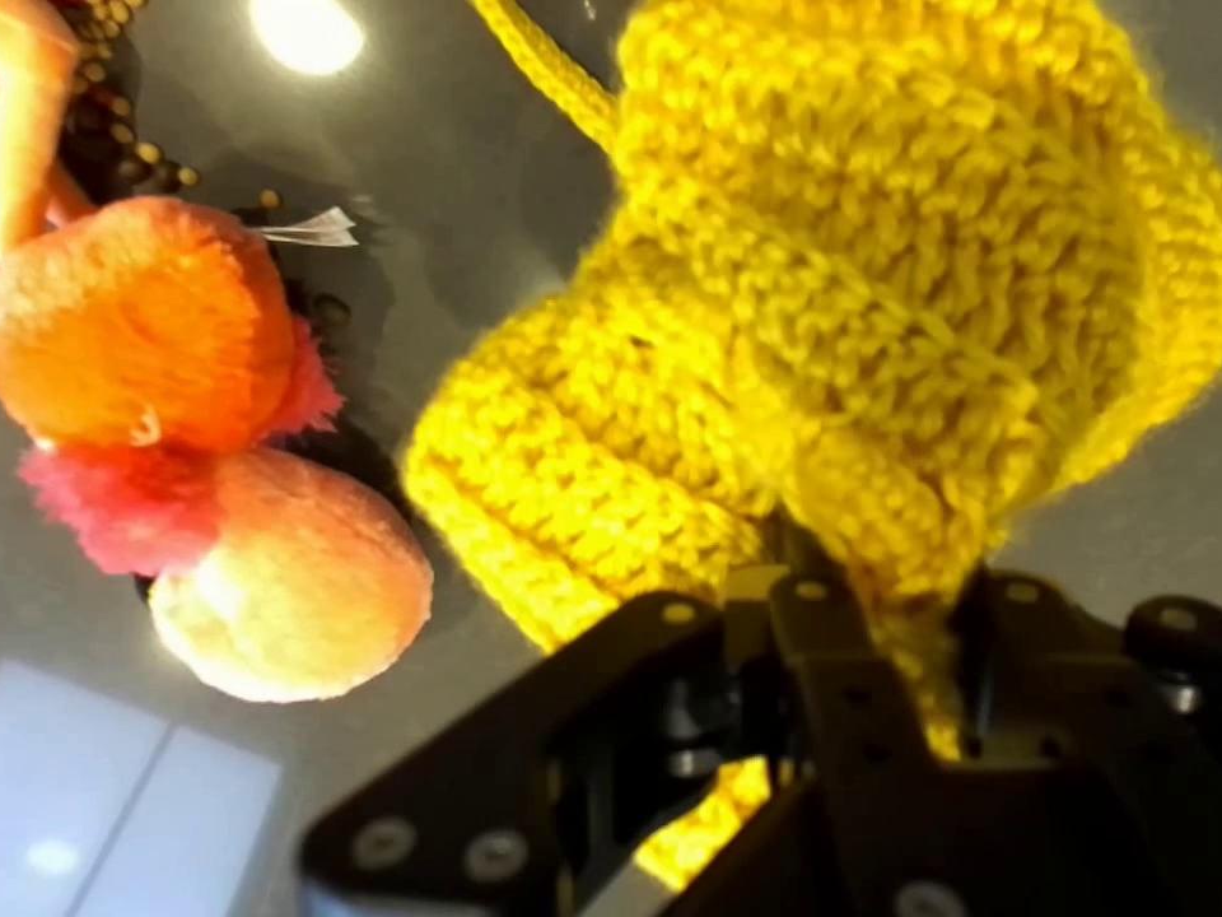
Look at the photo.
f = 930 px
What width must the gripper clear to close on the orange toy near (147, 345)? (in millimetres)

84 mm

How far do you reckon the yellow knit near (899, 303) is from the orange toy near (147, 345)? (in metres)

0.198 m

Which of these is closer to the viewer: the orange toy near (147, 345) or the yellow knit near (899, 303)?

The yellow knit

